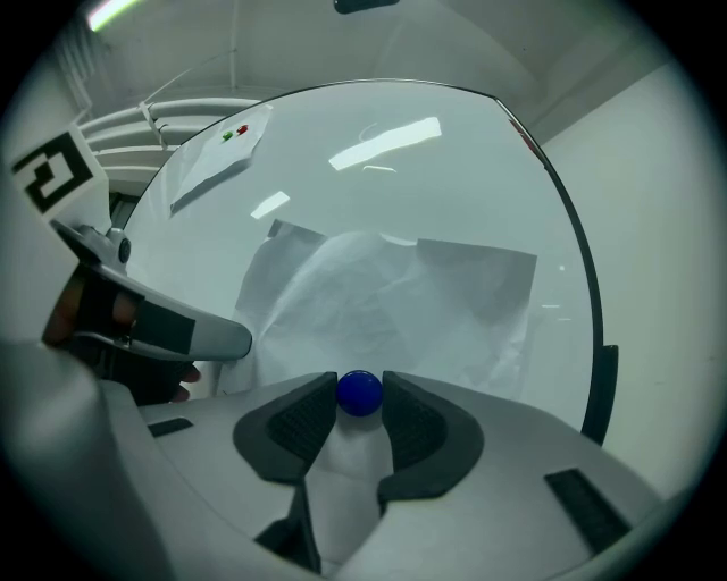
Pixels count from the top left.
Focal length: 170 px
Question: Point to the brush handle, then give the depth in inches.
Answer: Not found.

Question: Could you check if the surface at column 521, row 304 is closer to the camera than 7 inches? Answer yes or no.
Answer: Yes.

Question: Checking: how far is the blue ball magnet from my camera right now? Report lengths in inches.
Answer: 4.3

